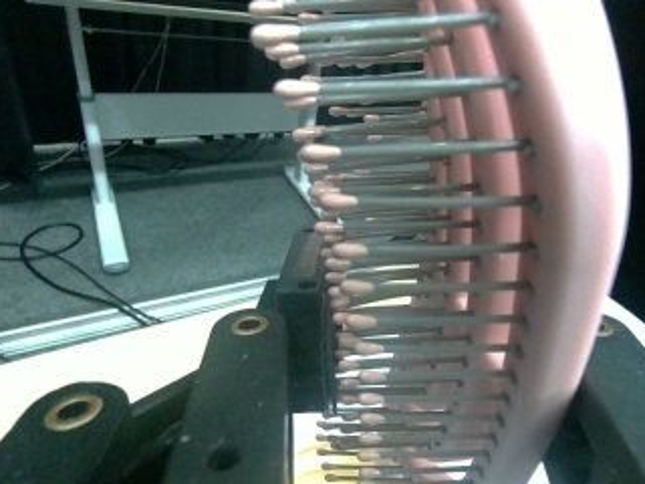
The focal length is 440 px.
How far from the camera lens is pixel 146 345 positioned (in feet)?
1.246

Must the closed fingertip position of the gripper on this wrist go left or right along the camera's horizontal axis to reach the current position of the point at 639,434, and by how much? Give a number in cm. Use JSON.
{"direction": "right", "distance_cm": 2.0}

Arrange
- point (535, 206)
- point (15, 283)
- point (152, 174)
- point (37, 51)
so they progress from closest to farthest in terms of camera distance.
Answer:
point (535, 206) < point (15, 283) < point (37, 51) < point (152, 174)

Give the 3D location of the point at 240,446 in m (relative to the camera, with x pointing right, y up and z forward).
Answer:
(-0.010, -0.024, 0.052)

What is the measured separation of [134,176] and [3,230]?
1.551 ft

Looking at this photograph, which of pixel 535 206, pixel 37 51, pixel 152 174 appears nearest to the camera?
pixel 535 206

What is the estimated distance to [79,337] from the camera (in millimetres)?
1110

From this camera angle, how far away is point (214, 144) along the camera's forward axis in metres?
2.042

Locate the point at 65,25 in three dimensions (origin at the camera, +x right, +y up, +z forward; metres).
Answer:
(-0.718, 0.609, 1.267)

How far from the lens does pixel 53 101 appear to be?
4.776 feet

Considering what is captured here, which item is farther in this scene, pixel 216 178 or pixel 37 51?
pixel 216 178

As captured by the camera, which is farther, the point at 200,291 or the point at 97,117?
the point at 97,117

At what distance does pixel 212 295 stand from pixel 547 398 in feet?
4.139

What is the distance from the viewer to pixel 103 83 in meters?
1.451

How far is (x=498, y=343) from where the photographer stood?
0.063 meters

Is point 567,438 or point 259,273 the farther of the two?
point 259,273

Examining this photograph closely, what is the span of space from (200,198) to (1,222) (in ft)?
1.978

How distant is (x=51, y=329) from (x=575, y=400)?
50.59 inches

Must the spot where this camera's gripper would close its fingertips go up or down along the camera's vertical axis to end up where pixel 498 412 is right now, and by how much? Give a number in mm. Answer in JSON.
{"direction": "down", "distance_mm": 21}

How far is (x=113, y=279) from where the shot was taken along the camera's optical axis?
1.271m

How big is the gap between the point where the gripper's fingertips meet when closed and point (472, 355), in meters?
0.046

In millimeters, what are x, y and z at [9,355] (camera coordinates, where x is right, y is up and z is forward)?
(-715, -261, 1045)

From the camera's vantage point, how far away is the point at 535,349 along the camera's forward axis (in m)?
0.059

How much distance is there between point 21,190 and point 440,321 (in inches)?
71.95

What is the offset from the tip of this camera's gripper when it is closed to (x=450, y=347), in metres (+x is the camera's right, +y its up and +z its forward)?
(0.002, -0.010, -0.043)

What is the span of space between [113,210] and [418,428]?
1.560 metres

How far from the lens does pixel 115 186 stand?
1.646 metres
